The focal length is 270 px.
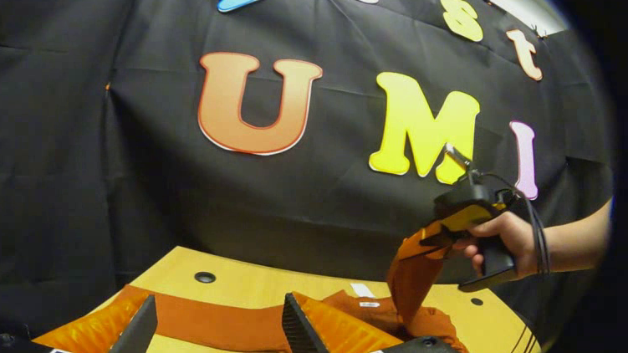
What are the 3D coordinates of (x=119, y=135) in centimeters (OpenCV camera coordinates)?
(-50.2, -13.6, 56.6)

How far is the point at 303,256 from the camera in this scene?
2.290 feet

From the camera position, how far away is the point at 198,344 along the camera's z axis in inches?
12.69

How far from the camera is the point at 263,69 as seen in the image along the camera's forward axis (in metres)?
0.637

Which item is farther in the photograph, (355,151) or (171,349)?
(355,151)

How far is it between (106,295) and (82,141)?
524mm

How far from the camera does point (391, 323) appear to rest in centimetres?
49.3

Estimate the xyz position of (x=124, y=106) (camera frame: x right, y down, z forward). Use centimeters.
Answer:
(-48.0, -22.3, 55.2)

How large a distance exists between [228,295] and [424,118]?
0.683 meters

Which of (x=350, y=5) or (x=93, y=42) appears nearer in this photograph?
(x=93, y=42)

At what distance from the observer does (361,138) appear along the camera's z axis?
0.662 m

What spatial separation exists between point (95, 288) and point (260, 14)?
1022mm

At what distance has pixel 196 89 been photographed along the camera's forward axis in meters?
0.610

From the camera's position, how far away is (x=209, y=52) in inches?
24.19

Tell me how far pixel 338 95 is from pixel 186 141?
0.406m

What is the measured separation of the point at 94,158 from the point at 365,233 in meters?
0.746

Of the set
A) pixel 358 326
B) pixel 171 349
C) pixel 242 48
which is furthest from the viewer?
pixel 242 48

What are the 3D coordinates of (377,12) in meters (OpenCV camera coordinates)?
(0.245, -0.552, 0.666)

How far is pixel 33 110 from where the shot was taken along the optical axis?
0.335 meters

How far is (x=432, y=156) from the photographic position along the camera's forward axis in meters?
0.673

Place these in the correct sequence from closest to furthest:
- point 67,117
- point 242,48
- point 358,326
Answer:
1. point 358,326
2. point 67,117
3. point 242,48

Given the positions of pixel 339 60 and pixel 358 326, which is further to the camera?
pixel 339 60

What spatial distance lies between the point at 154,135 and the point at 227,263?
1.426ft
